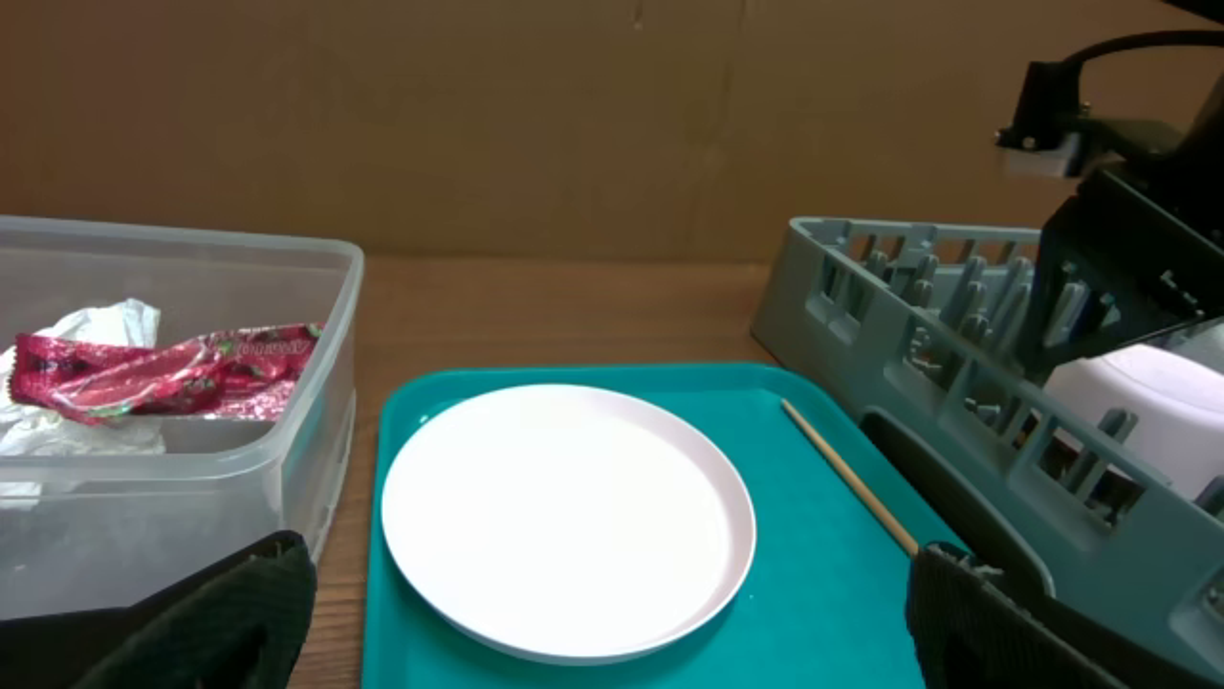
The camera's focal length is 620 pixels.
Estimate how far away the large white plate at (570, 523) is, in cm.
30.7
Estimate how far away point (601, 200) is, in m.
0.618
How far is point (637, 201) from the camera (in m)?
0.629
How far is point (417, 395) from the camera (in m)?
0.384
